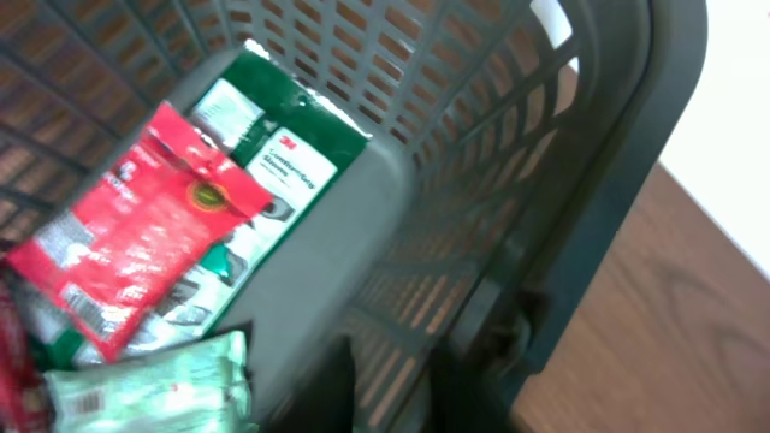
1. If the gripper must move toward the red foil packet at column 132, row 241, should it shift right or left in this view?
left
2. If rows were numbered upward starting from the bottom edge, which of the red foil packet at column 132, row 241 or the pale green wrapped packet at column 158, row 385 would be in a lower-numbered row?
the pale green wrapped packet
